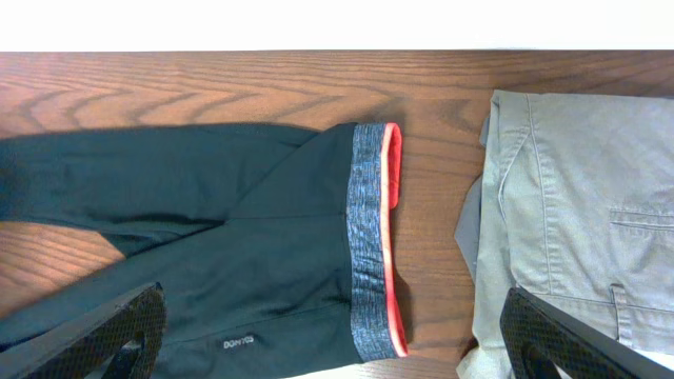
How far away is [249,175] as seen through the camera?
43.2cm

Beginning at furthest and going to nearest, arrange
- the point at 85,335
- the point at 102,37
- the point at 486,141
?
the point at 102,37 → the point at 486,141 → the point at 85,335

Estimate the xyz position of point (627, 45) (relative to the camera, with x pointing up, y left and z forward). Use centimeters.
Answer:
(15.3, -31.6, 36.5)

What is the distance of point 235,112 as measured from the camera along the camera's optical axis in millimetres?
452

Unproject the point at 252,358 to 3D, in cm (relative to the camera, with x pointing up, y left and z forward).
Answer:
(-18.9, 9.0, 37.5)

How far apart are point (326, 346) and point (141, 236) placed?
10.96 inches

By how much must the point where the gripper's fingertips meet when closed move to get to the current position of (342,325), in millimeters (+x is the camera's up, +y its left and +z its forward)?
(-107, -9, 255)

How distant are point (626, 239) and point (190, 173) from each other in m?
0.48

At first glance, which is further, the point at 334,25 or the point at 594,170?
the point at 334,25

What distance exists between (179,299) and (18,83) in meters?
0.45

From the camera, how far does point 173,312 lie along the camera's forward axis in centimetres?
40.7

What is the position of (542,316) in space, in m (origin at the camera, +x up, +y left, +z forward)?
(-0.030, -0.048, 0.078)

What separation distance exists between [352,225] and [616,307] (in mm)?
246

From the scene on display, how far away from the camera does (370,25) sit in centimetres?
38.8

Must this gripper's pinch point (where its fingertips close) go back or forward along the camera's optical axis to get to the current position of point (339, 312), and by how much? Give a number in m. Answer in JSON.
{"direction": "forward", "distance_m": 0.262}

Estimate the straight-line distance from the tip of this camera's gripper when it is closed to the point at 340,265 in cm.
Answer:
28.8

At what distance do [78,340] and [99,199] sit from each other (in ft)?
1.60

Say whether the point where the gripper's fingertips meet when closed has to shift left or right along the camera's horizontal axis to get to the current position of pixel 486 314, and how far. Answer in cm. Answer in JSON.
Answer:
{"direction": "right", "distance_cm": 14.1}

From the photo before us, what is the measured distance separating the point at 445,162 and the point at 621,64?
0.710 feet

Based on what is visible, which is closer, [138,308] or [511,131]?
[138,308]

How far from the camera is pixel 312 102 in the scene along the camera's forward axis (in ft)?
1.42

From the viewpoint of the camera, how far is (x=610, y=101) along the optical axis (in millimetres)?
324

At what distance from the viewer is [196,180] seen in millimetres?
444

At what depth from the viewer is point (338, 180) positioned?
388 mm

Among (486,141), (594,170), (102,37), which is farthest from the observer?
(102,37)

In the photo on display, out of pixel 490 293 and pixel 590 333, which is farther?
pixel 490 293

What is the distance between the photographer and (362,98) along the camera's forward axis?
1.384 ft
